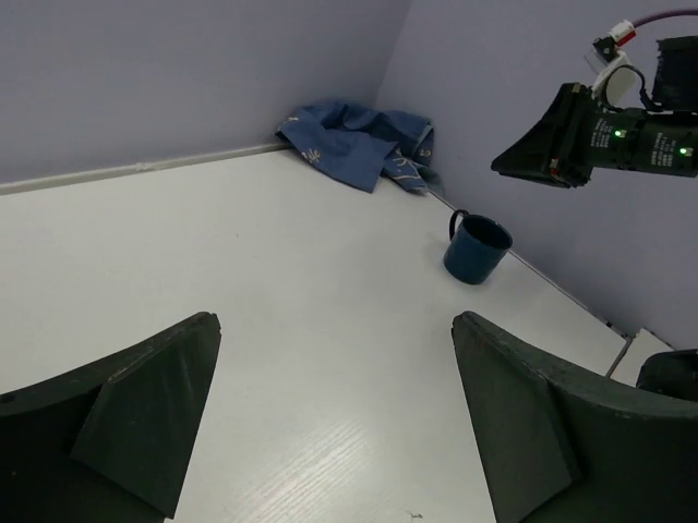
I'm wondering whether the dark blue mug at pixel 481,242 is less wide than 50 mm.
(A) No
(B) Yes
A
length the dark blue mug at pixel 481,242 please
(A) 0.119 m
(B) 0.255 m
A
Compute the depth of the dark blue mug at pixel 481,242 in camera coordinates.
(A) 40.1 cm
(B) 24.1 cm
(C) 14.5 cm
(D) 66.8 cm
D
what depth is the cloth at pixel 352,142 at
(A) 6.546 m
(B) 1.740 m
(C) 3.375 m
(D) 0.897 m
D
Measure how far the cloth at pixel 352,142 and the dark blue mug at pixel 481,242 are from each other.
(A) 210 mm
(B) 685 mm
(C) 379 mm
C
